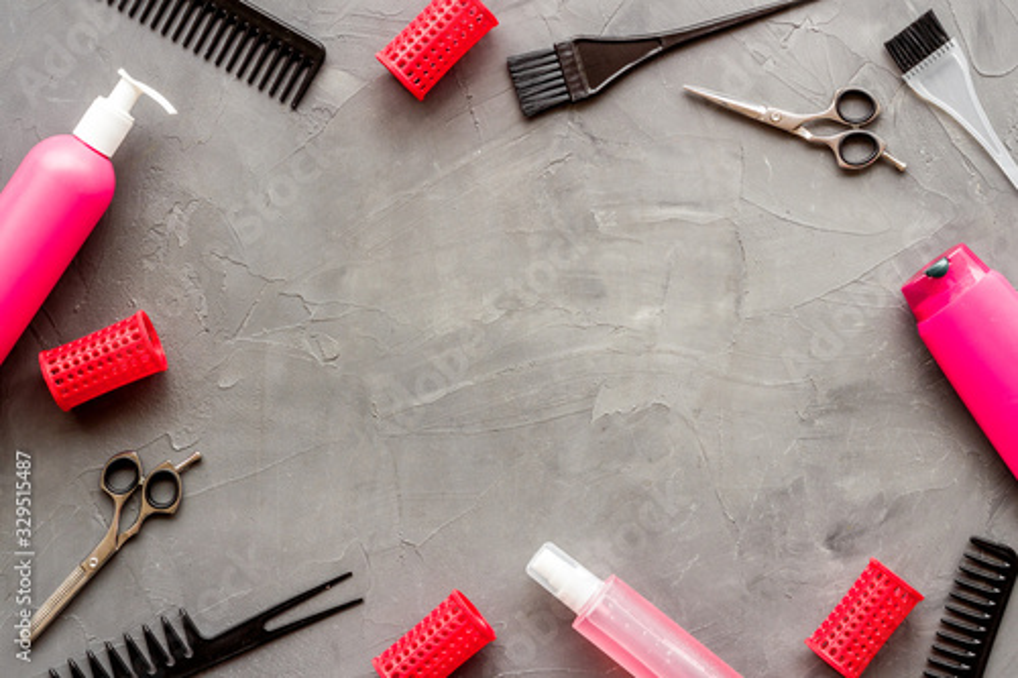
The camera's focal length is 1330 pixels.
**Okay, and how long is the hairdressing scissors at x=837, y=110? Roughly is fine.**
7 in

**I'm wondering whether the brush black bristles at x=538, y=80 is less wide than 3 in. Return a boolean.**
true

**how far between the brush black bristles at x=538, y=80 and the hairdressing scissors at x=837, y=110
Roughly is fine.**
9 in

